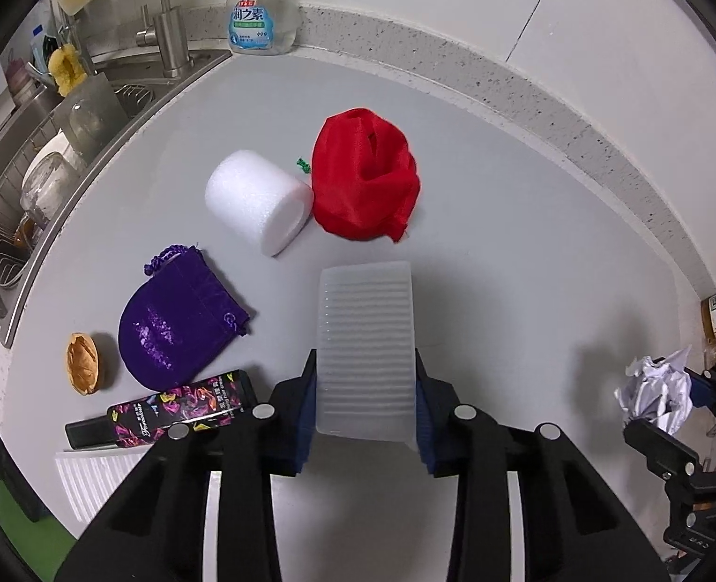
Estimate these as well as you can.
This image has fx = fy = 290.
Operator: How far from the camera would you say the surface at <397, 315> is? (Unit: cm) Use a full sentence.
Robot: Relative to the camera, the surface at <397, 315> sits at a depth of 10.5 centimetres.
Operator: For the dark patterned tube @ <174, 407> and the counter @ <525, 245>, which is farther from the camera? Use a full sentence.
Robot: When the dark patterned tube @ <174, 407> and the counter @ <525, 245> are compared by camera distance, the farther is the counter.
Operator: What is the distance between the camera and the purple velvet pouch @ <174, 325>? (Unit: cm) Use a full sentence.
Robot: In this image, the depth of the purple velvet pouch @ <174, 325> is roughly 12.7 centimetres.
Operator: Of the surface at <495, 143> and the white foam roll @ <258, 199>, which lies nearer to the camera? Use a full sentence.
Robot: Comparing how far the surface at <495, 143> and the white foam roll @ <258, 199> are from the camera, the nearer is the white foam roll @ <258, 199>.
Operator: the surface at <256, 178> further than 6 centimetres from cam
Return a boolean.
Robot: true
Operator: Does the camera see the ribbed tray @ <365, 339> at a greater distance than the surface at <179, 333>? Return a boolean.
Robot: false
